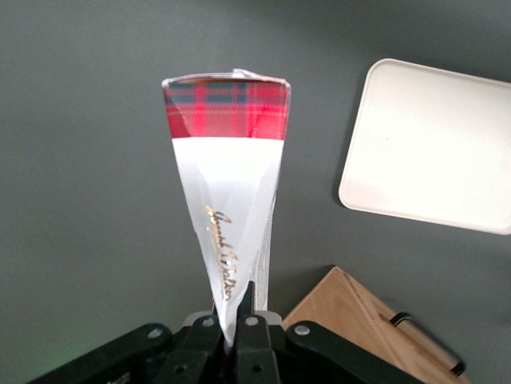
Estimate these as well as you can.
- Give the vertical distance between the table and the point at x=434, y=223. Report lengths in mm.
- 0 mm.
